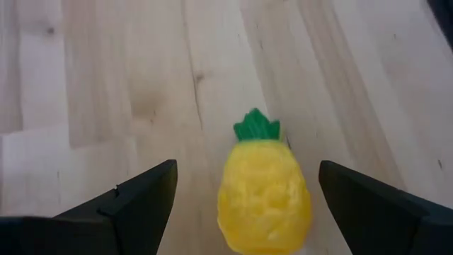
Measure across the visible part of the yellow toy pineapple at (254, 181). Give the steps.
Real size: about 3.9 cm
Endpoints: (221, 181), (305, 181)
Apparent size = 305 - 221 = 84 px
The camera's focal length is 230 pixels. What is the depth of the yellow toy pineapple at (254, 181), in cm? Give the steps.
Depth = focal length * real size / apparent size = 230 * 3.9 / 84 = 10.7 cm
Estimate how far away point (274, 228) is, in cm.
9.6
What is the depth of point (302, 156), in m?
0.15
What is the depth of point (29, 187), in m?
0.15
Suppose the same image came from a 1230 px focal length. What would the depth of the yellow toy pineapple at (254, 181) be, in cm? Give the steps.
Depth = focal length * real size / apparent size = 1230 * 3.9 / 84 = 57.1 cm
